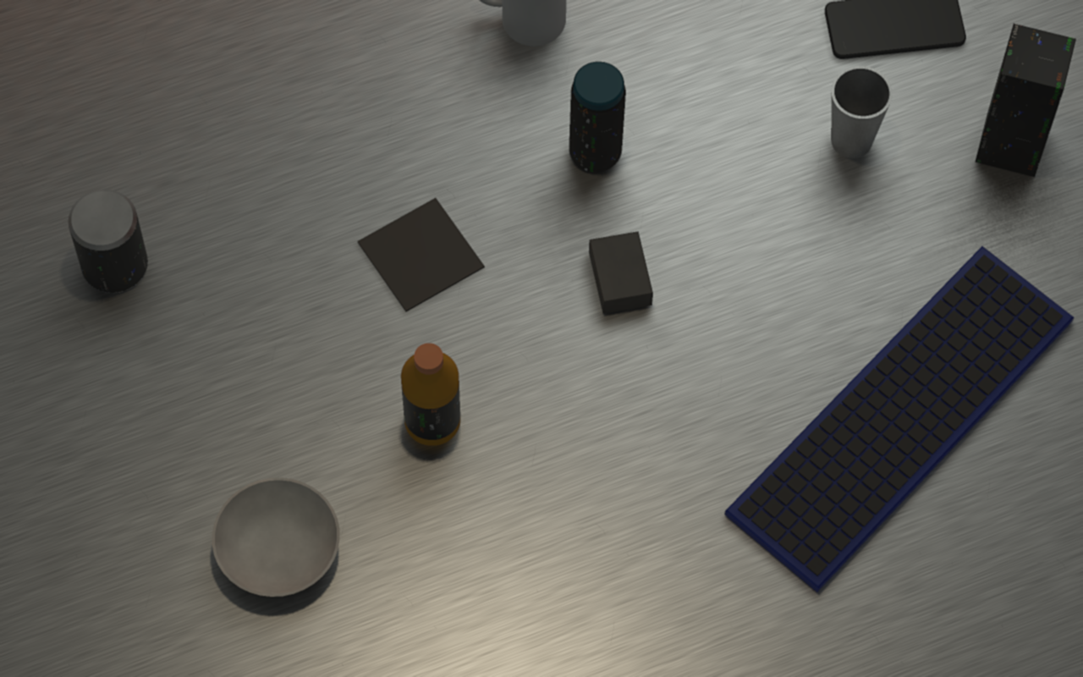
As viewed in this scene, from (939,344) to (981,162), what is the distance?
244 mm

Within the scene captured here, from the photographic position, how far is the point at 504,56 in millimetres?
3323

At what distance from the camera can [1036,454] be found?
3.111 m

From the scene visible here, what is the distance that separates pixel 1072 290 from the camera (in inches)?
125.88

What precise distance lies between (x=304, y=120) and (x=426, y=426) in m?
0.431

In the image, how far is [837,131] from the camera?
3.226 m

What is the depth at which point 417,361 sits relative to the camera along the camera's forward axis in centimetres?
297.5

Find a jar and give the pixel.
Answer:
(596, 117)

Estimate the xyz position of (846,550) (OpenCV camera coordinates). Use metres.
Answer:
(0.322, 0.223, 3.046)

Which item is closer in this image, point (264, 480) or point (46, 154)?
point (264, 480)

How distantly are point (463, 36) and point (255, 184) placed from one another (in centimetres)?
30.3

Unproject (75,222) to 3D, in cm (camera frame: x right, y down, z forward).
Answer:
(-50.0, -12.4, 309.9)

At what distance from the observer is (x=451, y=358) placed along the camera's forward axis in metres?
3.031

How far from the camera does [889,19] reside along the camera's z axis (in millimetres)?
3339

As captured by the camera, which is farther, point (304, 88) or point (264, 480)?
point (304, 88)

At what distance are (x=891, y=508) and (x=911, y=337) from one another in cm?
20.3

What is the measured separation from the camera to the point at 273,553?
305.0 cm
